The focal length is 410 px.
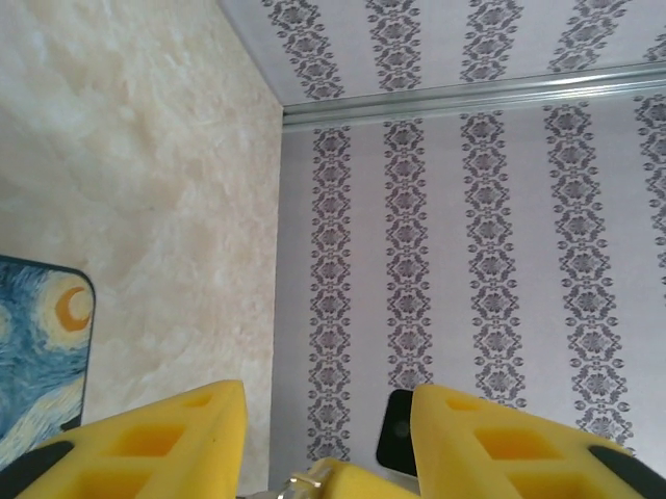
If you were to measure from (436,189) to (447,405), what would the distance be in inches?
26.09

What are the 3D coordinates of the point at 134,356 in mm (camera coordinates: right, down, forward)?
(-153, 83, 326)

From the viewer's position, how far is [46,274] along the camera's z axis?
0.167m

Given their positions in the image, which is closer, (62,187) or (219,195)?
(62,187)

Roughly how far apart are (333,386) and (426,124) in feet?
1.591

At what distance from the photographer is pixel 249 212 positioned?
0.559m

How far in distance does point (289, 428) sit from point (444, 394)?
2.136 feet

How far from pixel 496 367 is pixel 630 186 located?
1.151ft

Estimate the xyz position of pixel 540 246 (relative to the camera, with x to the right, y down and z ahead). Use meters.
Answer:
(0.340, -0.010, 0.645)

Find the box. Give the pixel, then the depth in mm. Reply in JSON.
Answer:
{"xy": [36, 355], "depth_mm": 162}

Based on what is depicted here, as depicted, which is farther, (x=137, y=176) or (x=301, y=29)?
(x=301, y=29)

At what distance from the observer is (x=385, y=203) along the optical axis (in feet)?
2.366

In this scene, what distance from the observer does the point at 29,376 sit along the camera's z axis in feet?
0.522

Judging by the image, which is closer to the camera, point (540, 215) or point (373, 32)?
point (373, 32)

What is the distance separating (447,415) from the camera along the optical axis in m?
0.074

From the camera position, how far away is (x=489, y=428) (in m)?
0.071

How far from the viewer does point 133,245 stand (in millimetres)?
331

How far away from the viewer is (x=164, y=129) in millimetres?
376
